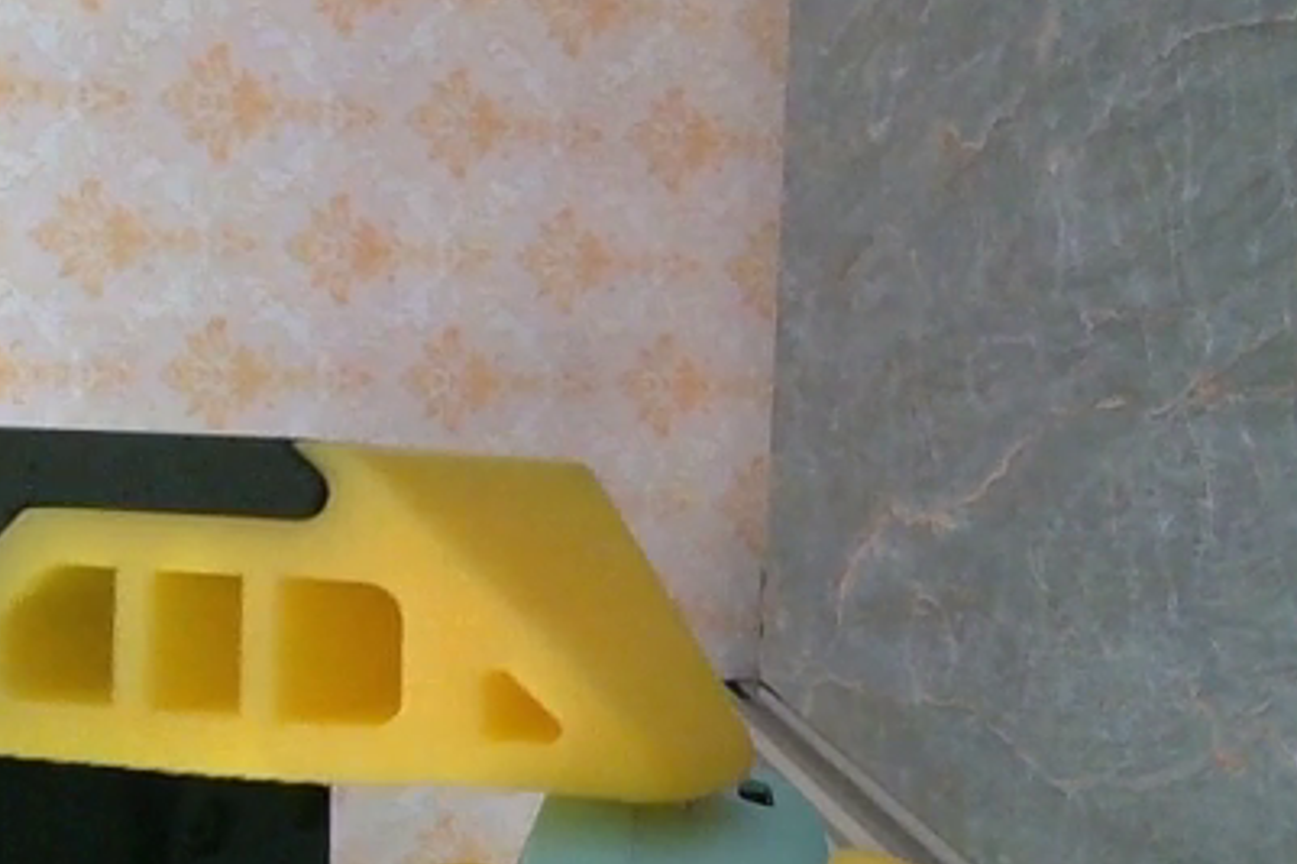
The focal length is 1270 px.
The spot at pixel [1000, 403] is 0.000 meters above the tabletop.
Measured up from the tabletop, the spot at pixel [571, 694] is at 0.223 meters.
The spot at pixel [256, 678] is 0.245 meters above the tabletop.
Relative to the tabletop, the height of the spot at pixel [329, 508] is 0.240 meters.
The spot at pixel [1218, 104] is 0.000 meters above the tabletop.
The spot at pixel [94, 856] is 0.263 meters above the tabletop.
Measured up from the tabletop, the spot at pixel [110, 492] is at 0.256 meters.
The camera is 0.242 meters above the tabletop.
